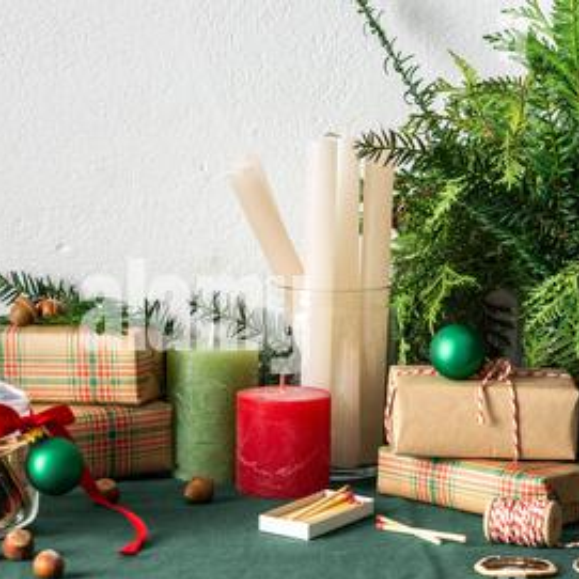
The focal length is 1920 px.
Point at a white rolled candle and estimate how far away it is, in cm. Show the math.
Pixel: (321, 270)
Edge pixels: (325, 137), (334, 458)
Size in the image = √((334 - 325)² + (458 - 137)²) = 321 px
True size ≈ 23.6 cm
Depth = focal length · true size / size in the image = 1920 · 23.6 / 321 = 141.2 cm
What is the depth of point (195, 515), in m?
1.334
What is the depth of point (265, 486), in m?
1.369
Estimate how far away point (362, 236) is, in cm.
141.9
